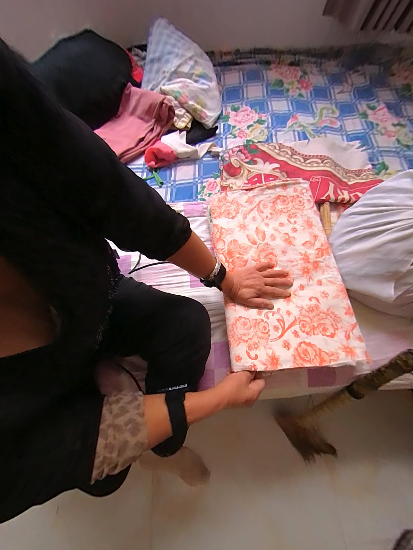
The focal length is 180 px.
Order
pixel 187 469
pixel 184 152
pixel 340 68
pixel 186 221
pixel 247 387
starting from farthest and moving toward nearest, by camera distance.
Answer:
pixel 340 68
pixel 184 152
pixel 187 469
pixel 247 387
pixel 186 221

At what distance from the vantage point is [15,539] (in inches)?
31.83

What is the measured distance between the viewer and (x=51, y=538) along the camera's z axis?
83.8 cm

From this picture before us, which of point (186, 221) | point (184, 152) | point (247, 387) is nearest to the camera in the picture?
point (186, 221)

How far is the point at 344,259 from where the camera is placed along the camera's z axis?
47.3 cm

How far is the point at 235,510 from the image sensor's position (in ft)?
2.886

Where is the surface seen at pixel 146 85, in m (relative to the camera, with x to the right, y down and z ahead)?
(-0.242, -0.760, 0.727)

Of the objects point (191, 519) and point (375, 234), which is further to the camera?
point (191, 519)

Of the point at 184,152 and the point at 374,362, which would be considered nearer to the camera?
the point at 374,362

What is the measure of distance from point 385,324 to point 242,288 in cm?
42.1

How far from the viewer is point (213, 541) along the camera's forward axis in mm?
795

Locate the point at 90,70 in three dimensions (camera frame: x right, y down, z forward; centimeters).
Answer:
(-43.2, -76.4, 67.6)

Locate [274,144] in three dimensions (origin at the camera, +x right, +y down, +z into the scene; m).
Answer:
(0.257, -0.496, 0.688)

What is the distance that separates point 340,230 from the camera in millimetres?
508

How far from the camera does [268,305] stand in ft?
1.457

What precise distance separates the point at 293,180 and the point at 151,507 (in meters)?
1.648

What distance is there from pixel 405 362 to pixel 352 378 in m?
0.148

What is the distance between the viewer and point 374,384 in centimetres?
42.4

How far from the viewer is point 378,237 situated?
0.427 m

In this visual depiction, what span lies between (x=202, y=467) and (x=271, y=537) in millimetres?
708

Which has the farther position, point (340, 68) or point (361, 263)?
point (340, 68)

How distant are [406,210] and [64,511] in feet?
6.016

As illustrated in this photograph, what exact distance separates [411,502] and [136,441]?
4.142 feet
